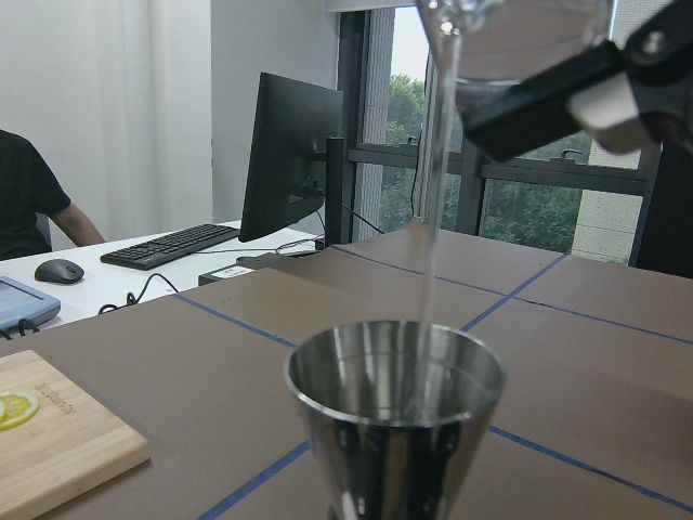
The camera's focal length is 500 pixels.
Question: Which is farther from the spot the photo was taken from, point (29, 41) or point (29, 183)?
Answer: Point (29, 41)

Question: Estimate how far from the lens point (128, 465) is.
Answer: 40.6 centimeters

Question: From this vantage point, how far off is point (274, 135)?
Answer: 97.0 centimeters

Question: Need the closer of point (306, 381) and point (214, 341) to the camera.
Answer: Point (306, 381)

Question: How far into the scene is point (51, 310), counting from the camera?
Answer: 89.3 centimeters

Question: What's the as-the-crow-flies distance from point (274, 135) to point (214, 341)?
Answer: 47.9 centimeters

